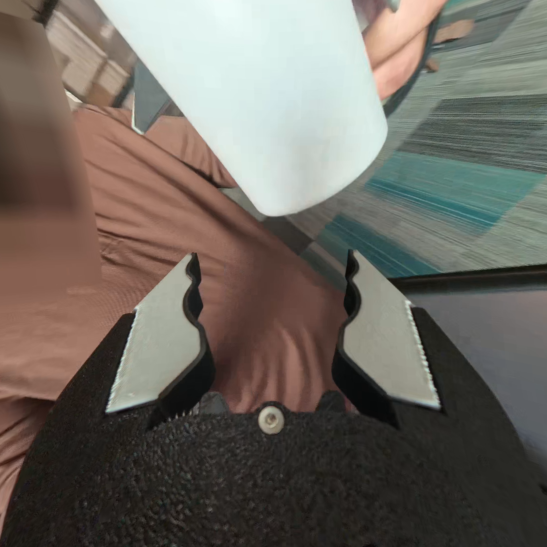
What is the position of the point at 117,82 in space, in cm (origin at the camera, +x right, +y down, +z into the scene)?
(-231.7, -283.3, 340.9)

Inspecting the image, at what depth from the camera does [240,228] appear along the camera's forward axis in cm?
37.9

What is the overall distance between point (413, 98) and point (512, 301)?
2.426 meters

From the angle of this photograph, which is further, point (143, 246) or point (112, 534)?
point (143, 246)

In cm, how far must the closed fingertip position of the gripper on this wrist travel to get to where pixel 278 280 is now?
22.8

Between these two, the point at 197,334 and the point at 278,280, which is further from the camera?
the point at 278,280

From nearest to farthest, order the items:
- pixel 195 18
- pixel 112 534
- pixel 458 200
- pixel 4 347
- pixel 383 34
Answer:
1. pixel 112 534
2. pixel 195 18
3. pixel 383 34
4. pixel 4 347
5. pixel 458 200

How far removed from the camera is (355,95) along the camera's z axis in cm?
8.2

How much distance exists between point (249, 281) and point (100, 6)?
29.4cm

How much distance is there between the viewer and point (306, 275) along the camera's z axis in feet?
1.370

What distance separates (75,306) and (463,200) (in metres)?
1.685

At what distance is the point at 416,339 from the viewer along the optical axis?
3.03 inches

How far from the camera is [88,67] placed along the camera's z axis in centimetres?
321.7

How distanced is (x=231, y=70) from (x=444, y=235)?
152.3 centimetres

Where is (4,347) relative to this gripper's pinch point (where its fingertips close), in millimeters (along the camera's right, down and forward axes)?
(-274, 90, 81)

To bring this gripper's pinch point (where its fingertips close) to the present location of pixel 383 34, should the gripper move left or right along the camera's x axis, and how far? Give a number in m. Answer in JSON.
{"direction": "right", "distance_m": 0.053}

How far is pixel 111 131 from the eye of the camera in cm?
32.9

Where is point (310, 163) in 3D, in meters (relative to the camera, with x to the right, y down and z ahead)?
(0.014, -0.042, 0.088)

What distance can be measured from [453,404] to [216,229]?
33.2 centimetres

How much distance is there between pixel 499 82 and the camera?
4.725 feet

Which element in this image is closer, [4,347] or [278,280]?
[4,347]

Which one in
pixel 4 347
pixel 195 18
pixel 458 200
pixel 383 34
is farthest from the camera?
pixel 458 200

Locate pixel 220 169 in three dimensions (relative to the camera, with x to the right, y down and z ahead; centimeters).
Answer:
(-8.8, -17.4, 38.4)

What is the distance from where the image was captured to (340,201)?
193.8 cm

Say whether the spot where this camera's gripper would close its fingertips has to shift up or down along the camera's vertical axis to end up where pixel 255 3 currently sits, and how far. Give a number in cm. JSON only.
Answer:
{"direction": "up", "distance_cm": 5.9}

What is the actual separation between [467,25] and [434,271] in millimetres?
2143

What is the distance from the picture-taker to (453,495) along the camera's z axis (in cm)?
4.1
